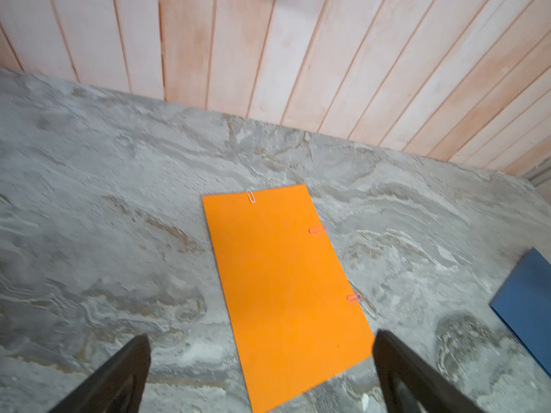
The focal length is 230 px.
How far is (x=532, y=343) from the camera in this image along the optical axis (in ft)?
1.053

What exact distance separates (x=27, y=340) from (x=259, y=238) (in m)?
0.212

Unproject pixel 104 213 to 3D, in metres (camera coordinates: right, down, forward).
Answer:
(-0.180, 0.007, 0.234)

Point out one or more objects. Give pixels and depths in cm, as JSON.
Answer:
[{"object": "orange sheet", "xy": [284, 286], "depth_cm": 25.4}, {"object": "silver paperclip", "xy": [251, 196], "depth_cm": 30.8}]

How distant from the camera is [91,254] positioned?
0.209 m

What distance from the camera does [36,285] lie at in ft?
0.602

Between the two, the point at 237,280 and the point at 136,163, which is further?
the point at 136,163

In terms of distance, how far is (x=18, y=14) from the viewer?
0.263 m

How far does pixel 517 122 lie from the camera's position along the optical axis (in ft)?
1.630

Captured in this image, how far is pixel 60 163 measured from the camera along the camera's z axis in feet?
0.815

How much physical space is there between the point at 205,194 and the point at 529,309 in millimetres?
485

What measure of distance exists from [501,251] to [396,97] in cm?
30.2

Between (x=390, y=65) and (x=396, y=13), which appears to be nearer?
(x=396, y=13)

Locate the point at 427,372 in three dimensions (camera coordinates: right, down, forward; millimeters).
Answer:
(46, 47, 71)

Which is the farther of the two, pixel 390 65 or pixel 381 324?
pixel 390 65

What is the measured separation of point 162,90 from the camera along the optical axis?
0.351m

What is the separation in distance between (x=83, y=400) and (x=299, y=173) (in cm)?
33.1

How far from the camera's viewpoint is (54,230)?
211mm
